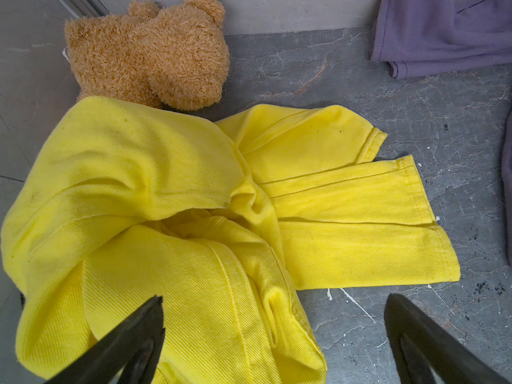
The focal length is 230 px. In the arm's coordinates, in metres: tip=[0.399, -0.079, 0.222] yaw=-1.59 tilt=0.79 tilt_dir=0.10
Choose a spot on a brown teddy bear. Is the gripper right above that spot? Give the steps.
Brown teddy bear: pixel (150, 51)
Where the gripper would land: (293, 282)
Offset right in the image ≈ -0.171 m
Offset up in the image ≈ 0.257 m
Image right, in the arm's axes = (cos(yaw), sin(yaw)) = (cos(-1.59), sin(-1.59)) = (-0.019, -1.000)
Image up, in the arm's axes = (-sin(yaw), cos(yaw)) = (1.000, -0.019)
Move = offset right × image right + offset up × image up = -0.171 × (-0.019, -1.000) + 0.257 × (1.000, -0.019) = (0.260, 0.166) m
Goal = tip + move = (0.399, -0.079) + (0.260, 0.166) = (0.659, 0.087) m
Length of the move = √(0.260² + 0.166²) = 0.308 m
Lined up (within 0.02 m)? 0.308 ≥ 0.02, so no
